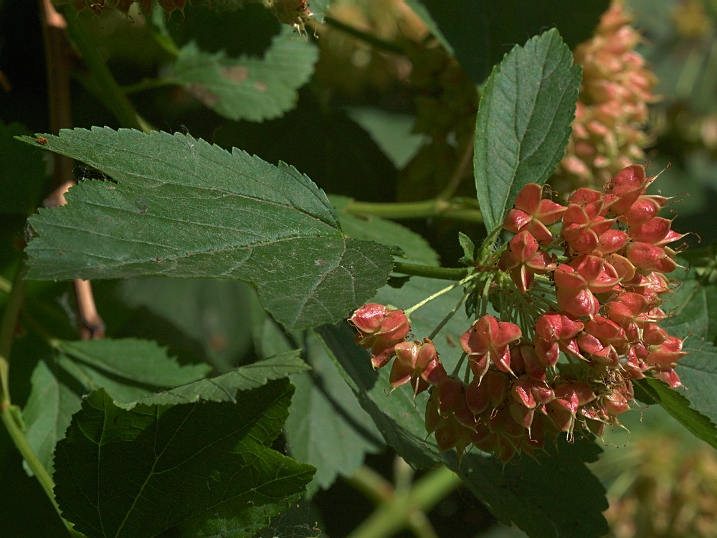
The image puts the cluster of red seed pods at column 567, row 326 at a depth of 0.162 m.
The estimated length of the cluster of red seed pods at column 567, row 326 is 0.047 m.
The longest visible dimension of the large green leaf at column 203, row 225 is 0.055 m.
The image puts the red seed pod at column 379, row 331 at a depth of 0.168 m.
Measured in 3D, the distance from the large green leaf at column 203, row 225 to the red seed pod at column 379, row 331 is 0.030 m.
